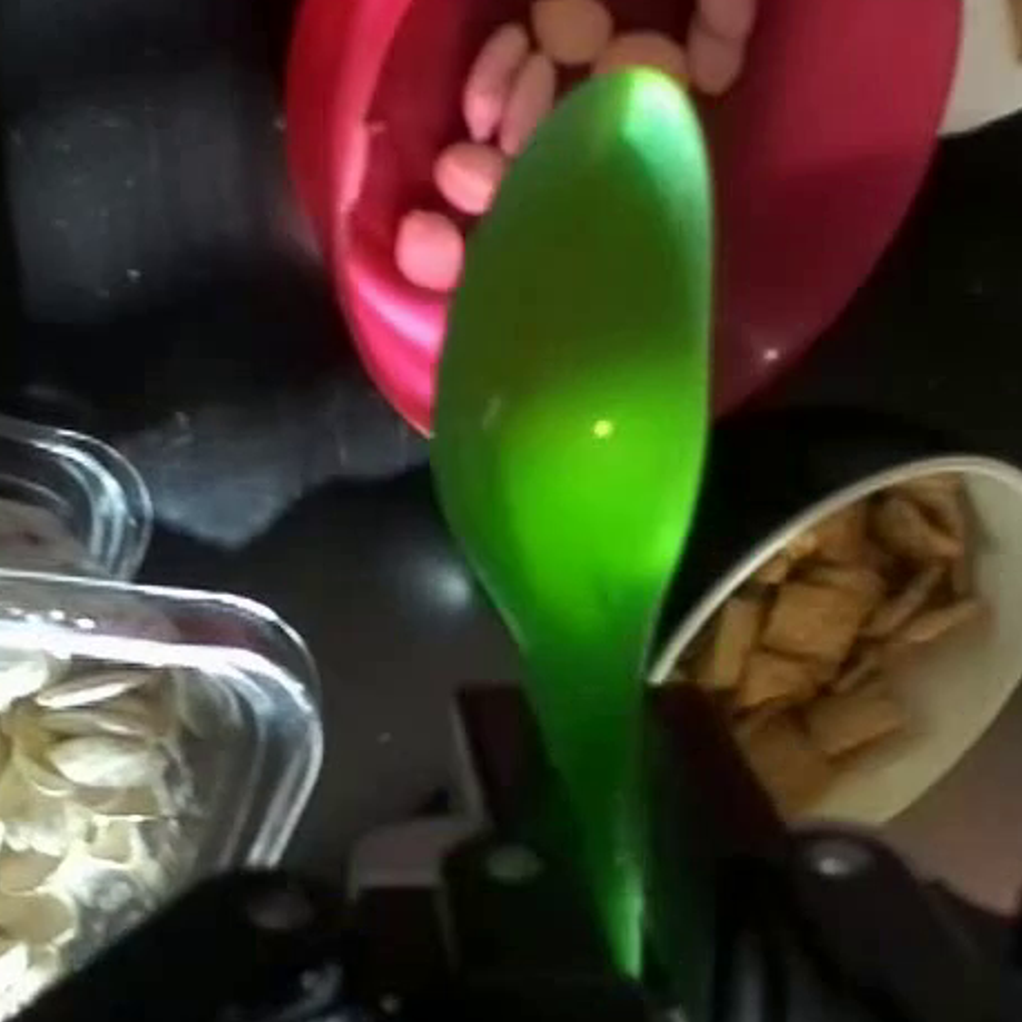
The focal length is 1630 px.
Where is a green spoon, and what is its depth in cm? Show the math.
Location: (586, 390)
Edges: (449, 533), (688, 535)
Apparent size = sqrt((688 - 449)^2 + (535 - 533)^2) = 239 px
Real size: about 2.3 cm
Depth = focal length * real size / apparent size = 1630 * 2.3 / 239 = 15.7 cm
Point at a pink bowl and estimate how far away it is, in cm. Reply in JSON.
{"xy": [853, 168], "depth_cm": 30.2}
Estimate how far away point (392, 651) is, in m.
0.382
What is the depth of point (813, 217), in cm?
30.9
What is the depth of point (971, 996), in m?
0.102
